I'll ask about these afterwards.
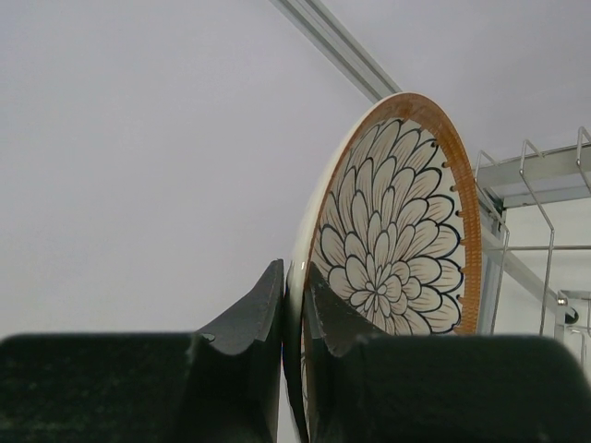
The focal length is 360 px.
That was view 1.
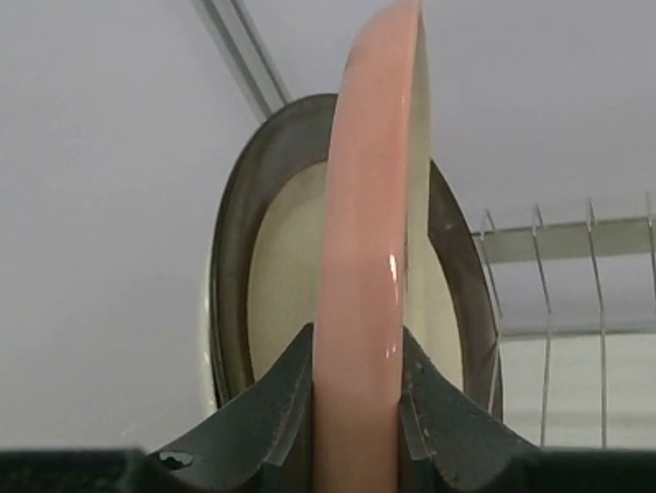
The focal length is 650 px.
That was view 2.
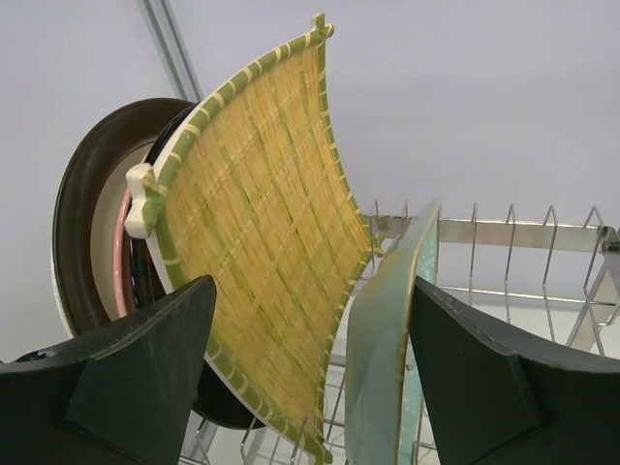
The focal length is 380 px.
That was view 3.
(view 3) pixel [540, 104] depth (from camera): 47.8 cm
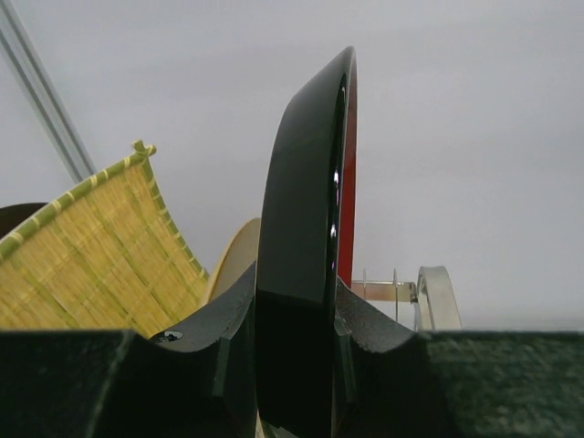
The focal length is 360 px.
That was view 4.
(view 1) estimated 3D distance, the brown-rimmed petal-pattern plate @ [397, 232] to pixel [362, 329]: 14.1 cm
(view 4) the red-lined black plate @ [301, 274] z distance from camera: 9.8 cm
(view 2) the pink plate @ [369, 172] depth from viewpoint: 10.8 cm
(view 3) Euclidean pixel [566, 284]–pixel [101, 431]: 76.2 cm
